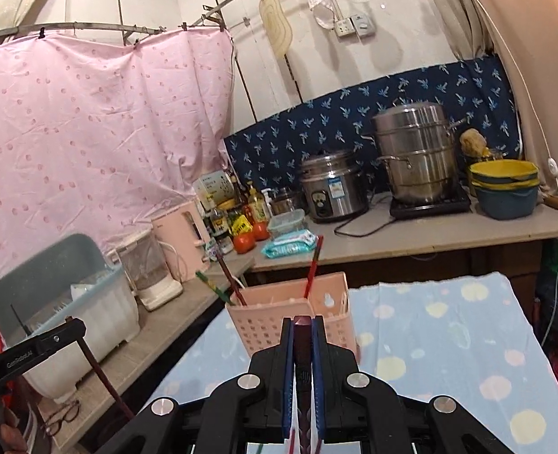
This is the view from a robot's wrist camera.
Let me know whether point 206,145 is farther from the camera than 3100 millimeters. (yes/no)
No.
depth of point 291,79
I'd say 132.0 centimeters.
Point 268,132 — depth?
137.2 centimeters or so.
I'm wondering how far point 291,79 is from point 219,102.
39.6 centimeters
